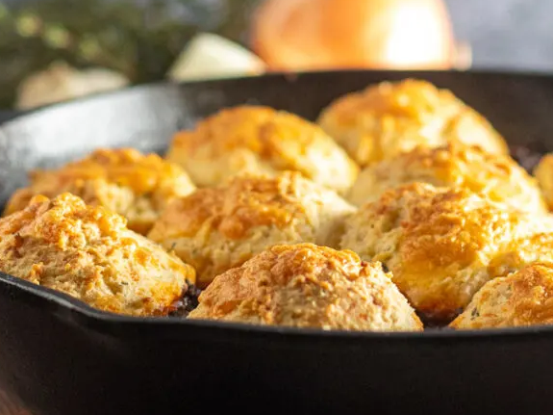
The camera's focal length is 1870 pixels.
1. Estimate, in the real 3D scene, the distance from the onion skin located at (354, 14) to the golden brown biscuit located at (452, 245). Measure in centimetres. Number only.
31.2
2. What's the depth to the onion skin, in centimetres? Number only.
78.6
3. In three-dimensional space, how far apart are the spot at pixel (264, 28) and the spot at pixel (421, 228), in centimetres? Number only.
33.1
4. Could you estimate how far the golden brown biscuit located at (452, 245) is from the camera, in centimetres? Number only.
48.3
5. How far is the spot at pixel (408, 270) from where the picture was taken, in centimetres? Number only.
48.2
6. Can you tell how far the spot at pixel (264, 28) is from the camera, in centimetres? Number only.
81.3
